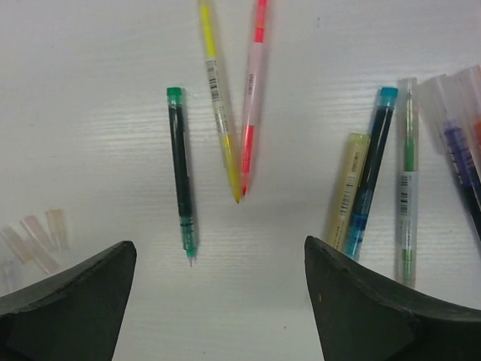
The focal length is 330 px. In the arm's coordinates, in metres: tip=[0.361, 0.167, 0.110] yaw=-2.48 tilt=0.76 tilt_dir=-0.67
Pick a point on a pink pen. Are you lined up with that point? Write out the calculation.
Pink pen: pixel (251, 101)
Spot straight below the gripper: (247, 216)
Offset right in the picture ≈ 0.004 m
Offset up in the picture ≈ 0.074 m
Picture right, in the arm's axes = (cos(yaw), sin(yaw)) = (cos(-2.48), sin(-2.48)) = (-0.789, -0.614)
Picture up, in the arm's axes = (-sin(yaw), cos(yaw)) = (0.614, -0.789)
Move = offset right * picture right + offset up * picture up = 0.004 * (-0.789, -0.614) + 0.074 * (0.614, -0.789) = (0.042, -0.061) m
Goal = tip + move = (0.361, 0.167) + (0.042, -0.061) = (0.403, 0.106) m
Distance to move = sqrt(0.042^2 + (-0.061)^2) = 0.074 m
Lined up (within 0.02 m)? 0.074 >= 0.02, so no
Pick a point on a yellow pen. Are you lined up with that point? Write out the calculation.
Yellow pen: pixel (219, 93)
Spot straight below the gripper: (247, 216)
Offset right in the picture ≈ -0.017 m
Offset up in the picture ≈ 0.079 m
Picture right, in the arm's axes = (cos(yaw), sin(yaw)) = (cos(-2.48), sin(-2.48)) = (-0.789, -0.614)
Picture up, in the arm's axes = (-sin(yaw), cos(yaw)) = (0.614, -0.789)
Move = offset right * picture right + offset up * picture up = -0.017 * (-0.789, -0.614) + 0.079 * (0.614, -0.789) = (0.062, -0.052) m
Goal = tip + move = (0.361, 0.167) + (0.062, -0.052) = (0.423, 0.115) m
Distance to move = sqrt(0.062^2 + (-0.052)^2) = 0.081 m
Lined up (within 0.02 m)? 0.081 >= 0.02, so no
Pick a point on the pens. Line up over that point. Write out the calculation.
Pens: pixel (346, 198)
Spot straight below the gripper: (247, 216)
Offset right in the picture ≈ 0.062 m
Offset up in the picture ≈ 0.015 m
Picture right, in the arm's axes = (cos(yaw), sin(yaw)) = (cos(-2.48), sin(-2.48)) = (-0.789, -0.614)
Picture up, in the arm's axes = (-sin(yaw), cos(yaw)) = (0.614, -0.789)
Move = offset right * picture right + offset up * picture up = 0.062 * (-0.789, -0.614) + 0.015 * (0.614, -0.789) = (-0.040, -0.050) m
Goal = tip + move = (0.361, 0.167) + (-0.040, -0.050) = (0.321, 0.117) m
Distance to move = sqrt((-0.040)^2 + (-0.050)^2) = 0.064 m
Lined up already (within 0.02 m)? 0.064 >= 0.02, so no
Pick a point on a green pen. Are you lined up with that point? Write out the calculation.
Green pen: pixel (182, 172)
Spot straight below the gripper: (247, 216)
Offset right in the picture ≈ -0.042 m
Offset up in the picture ≈ 0.030 m
Picture right, in the arm's axes = (cos(yaw), sin(yaw)) = (cos(-2.48), sin(-2.48)) = (-0.789, -0.614)
Picture up, in the arm's axes = (-sin(yaw), cos(yaw)) = (0.614, -0.789)
Move = offset right * picture right + offset up * picture up = -0.042 * (-0.789, -0.614) + 0.030 * (0.614, -0.789) = (0.052, 0.002) m
Goal = tip + move = (0.361, 0.167) + (0.052, 0.002) = (0.413, 0.169) m
Distance to move = sqrt(0.052^2 + 0.002^2) = 0.052 m
Lined up (within 0.02 m)? 0.052 >= 0.02, so no
